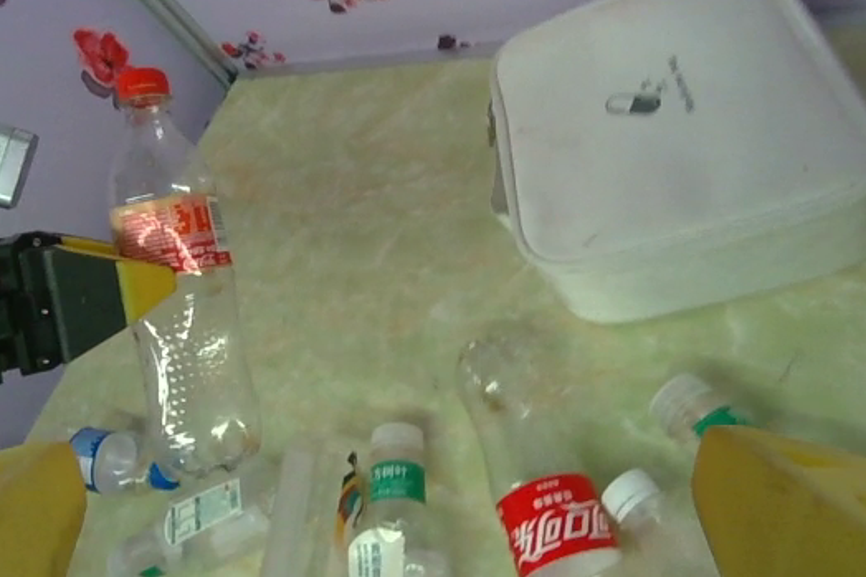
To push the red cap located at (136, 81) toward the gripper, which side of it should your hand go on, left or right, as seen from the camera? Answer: left
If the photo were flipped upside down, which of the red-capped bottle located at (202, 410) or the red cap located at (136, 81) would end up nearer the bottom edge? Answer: the red cap
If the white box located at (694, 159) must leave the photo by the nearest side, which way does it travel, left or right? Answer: right
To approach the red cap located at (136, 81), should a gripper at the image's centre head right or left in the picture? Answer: left
